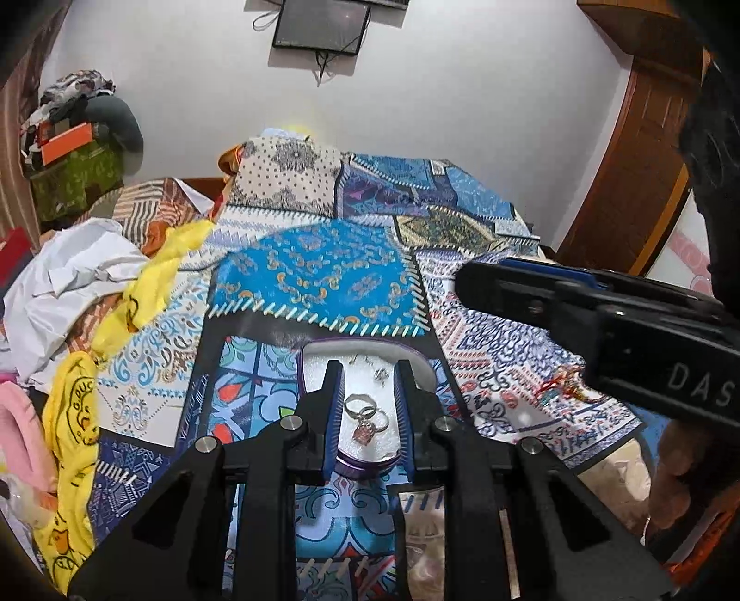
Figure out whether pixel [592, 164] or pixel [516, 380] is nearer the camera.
pixel [516, 380]
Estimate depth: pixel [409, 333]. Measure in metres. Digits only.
0.276
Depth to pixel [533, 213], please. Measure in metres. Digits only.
1.821
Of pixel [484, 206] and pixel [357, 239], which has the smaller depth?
pixel [357, 239]
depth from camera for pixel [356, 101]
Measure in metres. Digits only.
1.167
